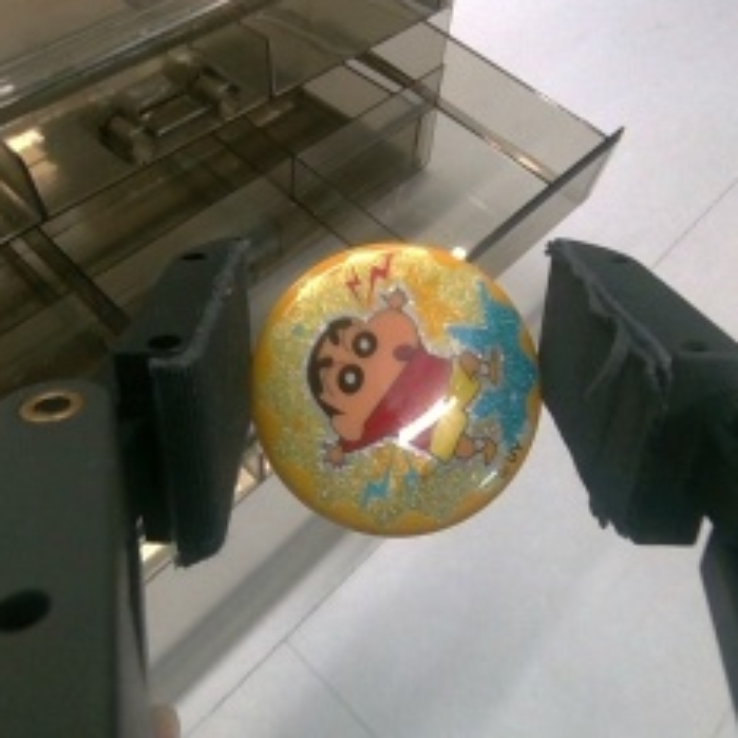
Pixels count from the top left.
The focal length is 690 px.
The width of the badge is 1.7in.
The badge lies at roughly 4.0in from the camera.
